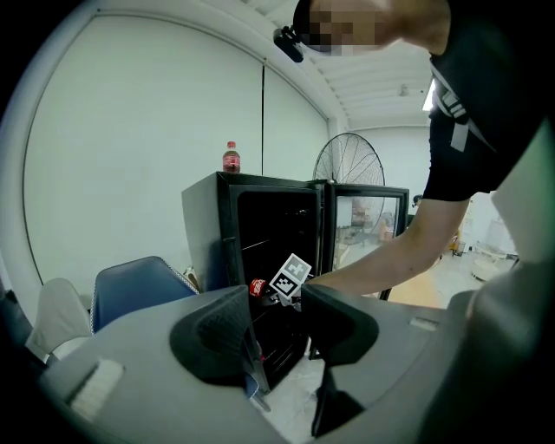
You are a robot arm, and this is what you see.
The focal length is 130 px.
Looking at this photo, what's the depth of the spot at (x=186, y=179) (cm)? Roughly 69 cm.
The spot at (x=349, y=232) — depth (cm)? I'd estimate 47 cm.
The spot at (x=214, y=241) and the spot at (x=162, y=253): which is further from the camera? The spot at (x=162, y=253) lies farther out.
